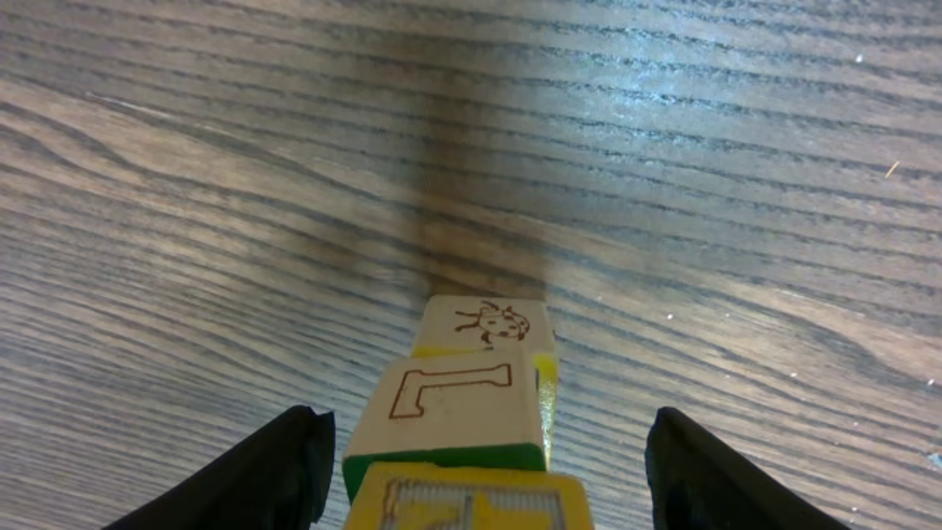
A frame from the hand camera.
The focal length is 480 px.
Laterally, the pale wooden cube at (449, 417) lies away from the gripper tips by 3 millimetres to the left.
